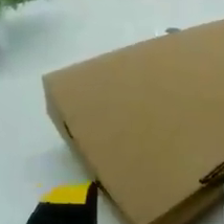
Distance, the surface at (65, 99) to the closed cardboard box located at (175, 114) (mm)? The 3D distance between the surface at (65, 99) and the closed cardboard box located at (175, 114) comes to 79 mm.
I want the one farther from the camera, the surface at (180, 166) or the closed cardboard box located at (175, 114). In this photo, of the surface at (180, 166) and the closed cardboard box located at (175, 114), the more distant one is the closed cardboard box located at (175, 114).
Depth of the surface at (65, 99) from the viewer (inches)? The surface at (65, 99) is at a depth of 6.3 in.
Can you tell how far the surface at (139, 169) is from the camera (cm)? The surface at (139, 169) appears at a camera distance of 11.0 cm.
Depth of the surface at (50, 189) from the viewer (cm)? The distance from the camera to the surface at (50, 189) is 21.3 cm.
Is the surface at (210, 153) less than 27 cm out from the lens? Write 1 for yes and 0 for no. 1
